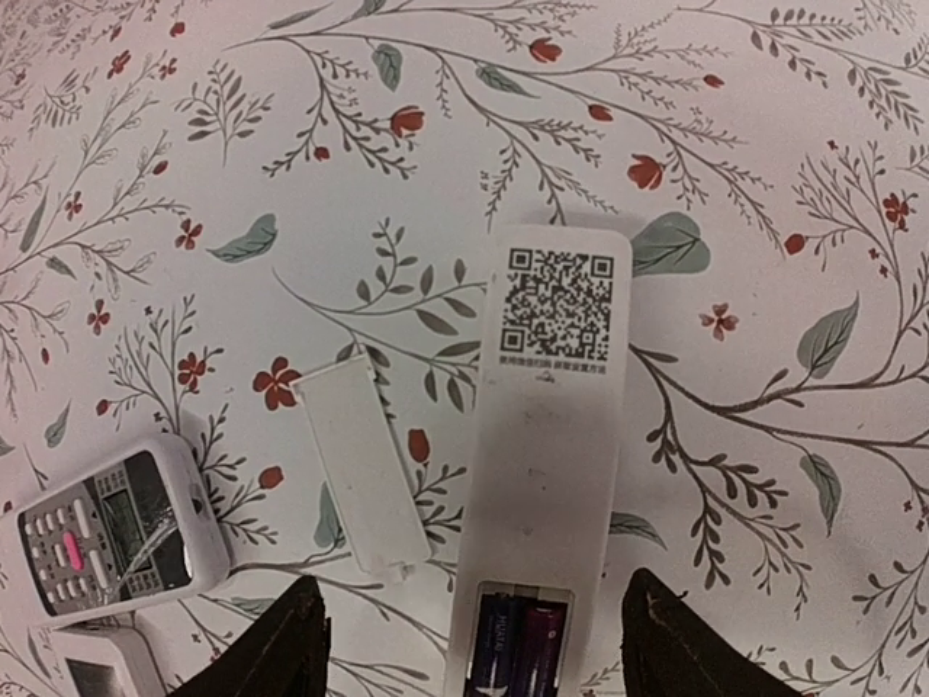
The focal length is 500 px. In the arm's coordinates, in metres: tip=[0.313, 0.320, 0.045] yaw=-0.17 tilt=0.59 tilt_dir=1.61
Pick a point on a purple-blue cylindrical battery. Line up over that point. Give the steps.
Purple-blue cylindrical battery: pixel (543, 617)
Going straight down, the gripper lands at: (482, 573)
Offset right in the picture ≈ 0.015 m
Offset up in the picture ≈ -0.012 m
Picture right, in the arm's axes = (cos(yaw), sin(yaw)) = (cos(-0.17), sin(-0.17)) = (0.986, -0.169)
Picture up, in the arm's axes = (-sin(yaw), cos(yaw)) = (0.169, 0.986)
Move = offset right × picture right + offset up × picture up = 0.015 × (0.986, -0.169) + (-0.012) × (0.169, 0.986) = (0.013, -0.014) m
Target = tip + move = (0.313, 0.320) + (0.013, -0.014) = (0.326, 0.306) m
Length of the move = √(0.013² + (-0.014)²) = 0.019 m
Lined up to begin with (within 0.02 m)? 0.019 < 0.02, so yes
